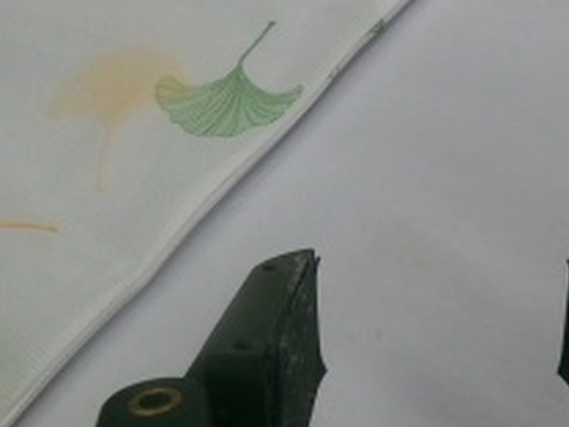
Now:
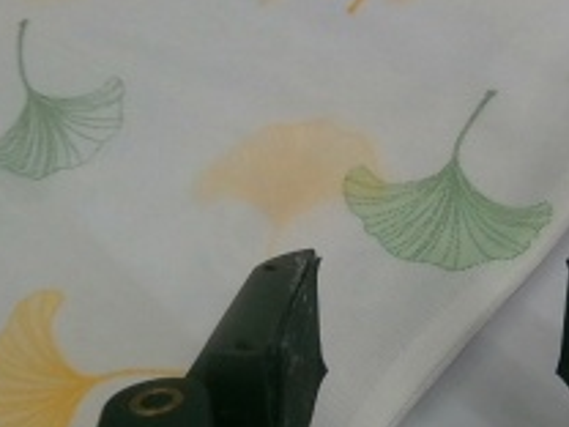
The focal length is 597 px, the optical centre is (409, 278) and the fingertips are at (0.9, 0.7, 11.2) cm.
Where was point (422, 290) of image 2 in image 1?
[207, 153]
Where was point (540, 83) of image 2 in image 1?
[307, 12]
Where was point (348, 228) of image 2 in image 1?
[159, 120]
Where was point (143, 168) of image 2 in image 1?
[5, 99]
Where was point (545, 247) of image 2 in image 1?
[297, 114]
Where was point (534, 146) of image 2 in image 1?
[297, 51]
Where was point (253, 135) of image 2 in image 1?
[91, 67]
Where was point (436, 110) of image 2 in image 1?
[229, 36]
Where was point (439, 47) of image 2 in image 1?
out of view
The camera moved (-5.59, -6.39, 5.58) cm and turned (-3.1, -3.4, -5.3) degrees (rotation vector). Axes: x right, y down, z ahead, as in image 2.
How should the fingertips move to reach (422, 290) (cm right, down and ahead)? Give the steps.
Match in image 1: (207, 153)
Lens distortion: small
With the camera's turn undone = (207, 153) rotated by (3.1, 3.4, 5.3) degrees = (257, 105)
Disparity in y = 105 - 290 = -185 px
Pixels from centre = 105 - 278 = -173 px
Depth = (focal length * move down - pixels from centre * move ahead) / disparity = (597 * (-6.39) - (-173) * 5.58) / (-185) = (-3814.83 - (-965.34)) / (-185) = -2849.49 / (-185) = 15.4 cm
Right of the camera = (x - centre x) * depth / focal length = (422 - 409) * 15.4 / 597 = 0.3 cm
Down from the camera = (y - centre y) * depth / focal length = (290 - 278) * 15.4 / 597 = 0.3 cm
Offset = (right, down, depth) - fingertips = (0.3, 0.3, 15.4) - (0.9, 0.7, 11.2) = (-0.6, -0.4, 4.2) cm
Between the fingers? no
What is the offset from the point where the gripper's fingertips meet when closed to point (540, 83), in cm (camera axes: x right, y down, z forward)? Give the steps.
Match in image 1: (307, 12)
Lens distortion: small
With the camera's turn undone = (307, 12) rotated by (3.1, 3.4, 5.3) degrees = (368, -32)
Disparity in x = 368 - 540 = -172 px
Pixels from centre = 368 - 409 = -41 px
Depth = (focal length * move right - pixels from centre * move ahead) / disparity = (597 * (-5.59) - (-41) * 5.58) / (-172) = (-3337.23 - (-228.78)) / (-172) = -3108.45 / (-172) = 18.1 cm
Right of the camera = (x - centre x) * depth / focal length = (540 - 409) * 18.1 / 597 = 4.0 cm
Down from the camera = (y - centre y) * depth / focal length = (83 - 278) * 18.1 / 597 = -5.9 cm
Offset = (right, down, depth) - fingertips = (4.0, -5.9, 18.1) - (0.9, 0.7, 11.2) = (3.1, -6.6, 6.9) cm
Between the fingers? no
